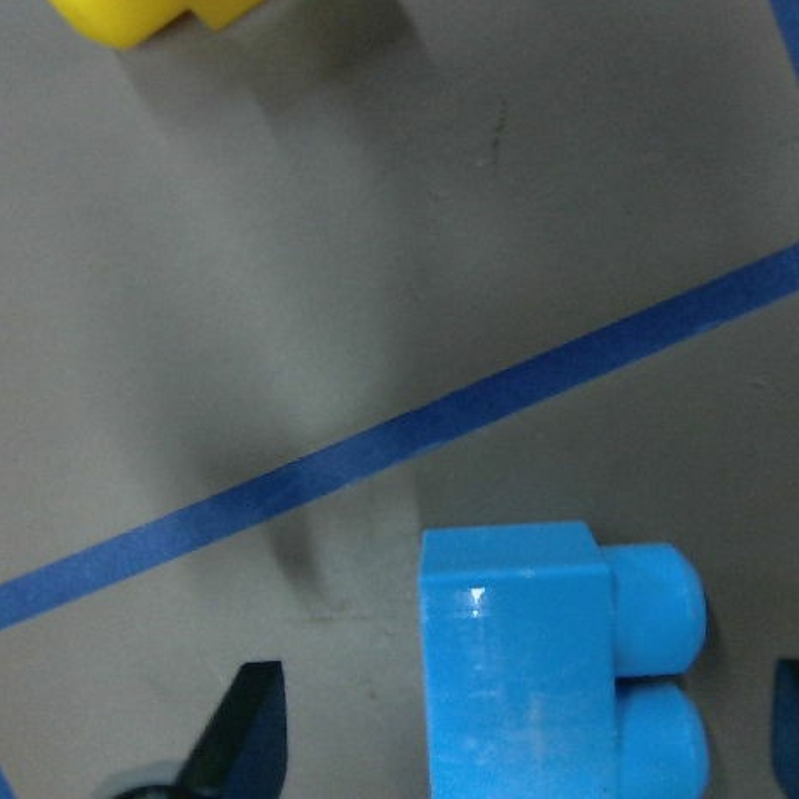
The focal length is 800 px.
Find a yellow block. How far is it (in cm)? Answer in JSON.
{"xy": [116, 6], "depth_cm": 14.9}
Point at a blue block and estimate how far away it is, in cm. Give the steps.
Location: (542, 618)
Edge pixels: (426, 663), (691, 660)
Apparent size = √((691 - 426)² + (663 - 660)²) = 265 px
Real size ≈ 5.4 cm
Distance from the camera = focal length × real size / apparent size = 800 × 5.4 / 265 = 16.3 cm
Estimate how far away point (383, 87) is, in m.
0.17
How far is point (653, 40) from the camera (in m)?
0.17
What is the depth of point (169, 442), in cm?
17.9
